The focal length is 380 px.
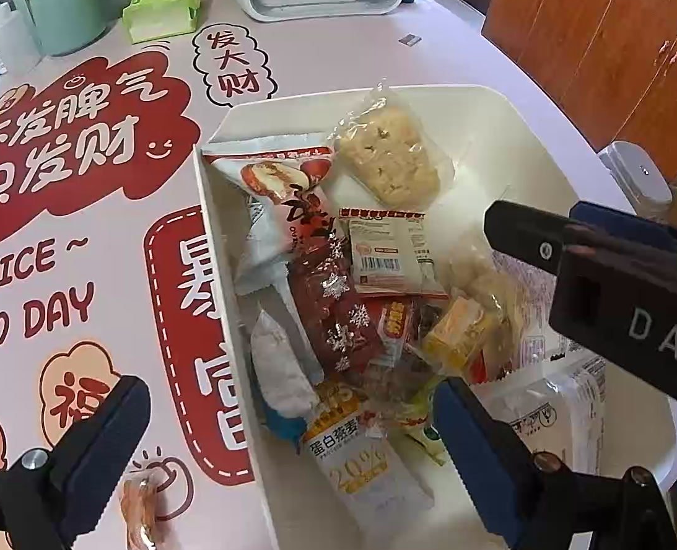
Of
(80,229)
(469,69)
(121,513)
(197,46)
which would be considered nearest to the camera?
(121,513)

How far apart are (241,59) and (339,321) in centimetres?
35.5

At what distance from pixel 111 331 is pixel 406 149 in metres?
0.246

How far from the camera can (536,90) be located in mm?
442

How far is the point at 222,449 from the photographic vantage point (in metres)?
0.211

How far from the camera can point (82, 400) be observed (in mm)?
208

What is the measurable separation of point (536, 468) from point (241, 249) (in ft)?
0.681

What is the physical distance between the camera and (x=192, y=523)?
18.6 centimetres

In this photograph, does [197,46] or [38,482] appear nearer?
[38,482]

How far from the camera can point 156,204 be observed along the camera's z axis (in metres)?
0.286

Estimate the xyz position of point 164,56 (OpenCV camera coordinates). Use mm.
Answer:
(-212, -283, 391)

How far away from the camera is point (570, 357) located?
18.8 centimetres

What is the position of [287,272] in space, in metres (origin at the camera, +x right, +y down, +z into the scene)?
(-0.032, -0.001, 0.233)

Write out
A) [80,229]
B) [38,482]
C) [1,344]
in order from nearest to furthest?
[38,482] → [1,344] → [80,229]

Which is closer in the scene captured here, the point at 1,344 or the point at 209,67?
the point at 1,344

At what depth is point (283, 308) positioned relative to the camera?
0.730ft

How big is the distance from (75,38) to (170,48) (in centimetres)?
17.3

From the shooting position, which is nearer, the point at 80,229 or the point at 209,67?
the point at 80,229

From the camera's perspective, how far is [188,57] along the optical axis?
0.390 m

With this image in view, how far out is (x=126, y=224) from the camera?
10.79 inches

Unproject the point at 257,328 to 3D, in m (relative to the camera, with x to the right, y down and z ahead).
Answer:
(-0.042, 0.029, 0.198)

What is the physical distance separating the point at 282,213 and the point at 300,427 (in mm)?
122

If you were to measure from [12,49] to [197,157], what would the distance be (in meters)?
0.501
